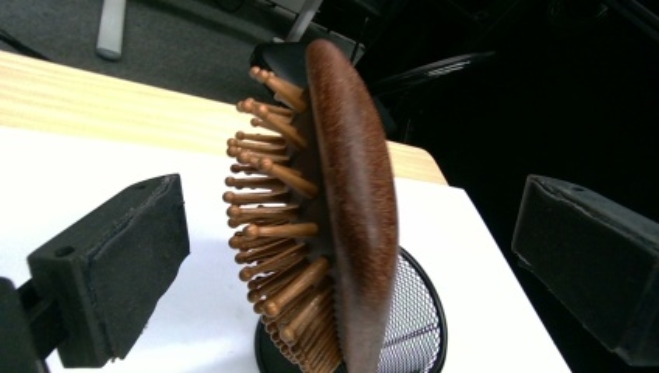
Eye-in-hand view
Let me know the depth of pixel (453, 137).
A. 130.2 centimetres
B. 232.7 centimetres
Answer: A
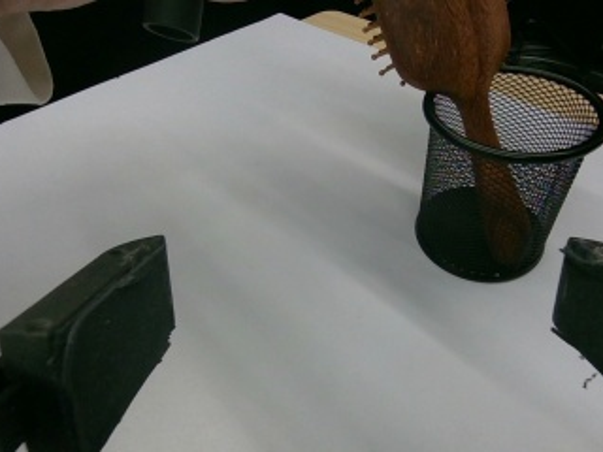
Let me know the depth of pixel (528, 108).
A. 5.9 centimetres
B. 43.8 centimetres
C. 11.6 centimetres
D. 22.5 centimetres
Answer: D
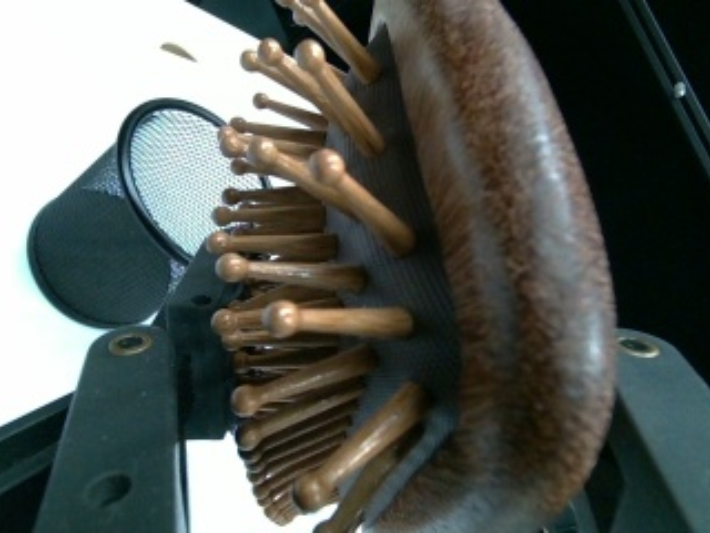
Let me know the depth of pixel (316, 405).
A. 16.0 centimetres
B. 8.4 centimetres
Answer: B
